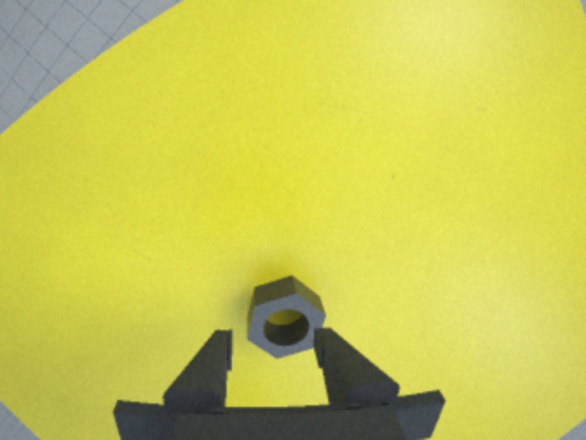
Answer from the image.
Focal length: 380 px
L/R offset to the nut located at <290, 332> from the tips (centimeters)? Answer in JSON. Count right as positive. -> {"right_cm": 1.1}
How much approach distance remains between the fingertips and the nut located at <290, 332> (centimeters)? Answer in JSON. -> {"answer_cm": 3.5}
How far forward is point <114, 285>, measured from the fingertips along where the gripper points (centimeters)? Answer in JSON. -> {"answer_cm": 4.2}
What's the horizontal offset of point <114, 285> from the tool tip in this view (centimeters)? Answer in JSON. Count right as positive. -> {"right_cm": -7.4}
